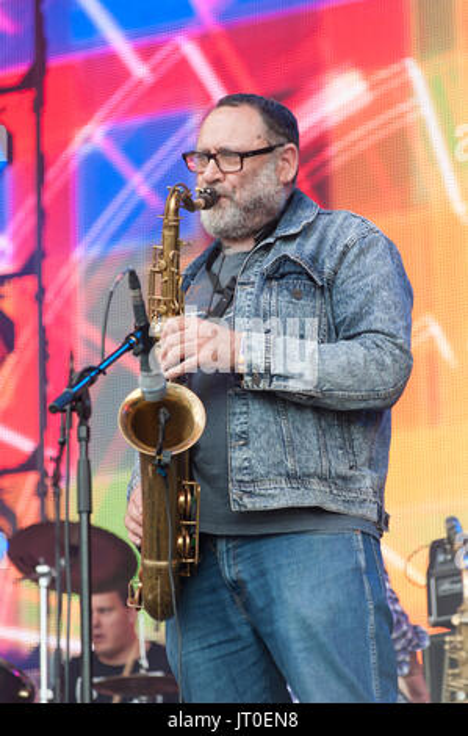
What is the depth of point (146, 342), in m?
4.19
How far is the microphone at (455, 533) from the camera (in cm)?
798.4
